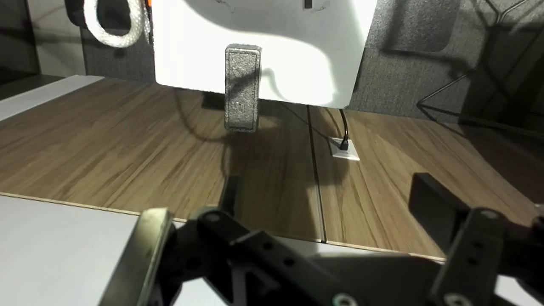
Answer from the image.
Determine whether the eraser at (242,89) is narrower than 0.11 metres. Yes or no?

yes

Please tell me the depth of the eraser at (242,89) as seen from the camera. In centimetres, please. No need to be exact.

I'd estimate 43 centimetres.

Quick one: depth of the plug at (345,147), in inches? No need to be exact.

That's 38 inches.

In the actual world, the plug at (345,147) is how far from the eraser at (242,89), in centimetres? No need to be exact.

Approximately 59 centimetres.

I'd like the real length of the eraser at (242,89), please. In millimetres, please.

About 124 millimetres, I think.

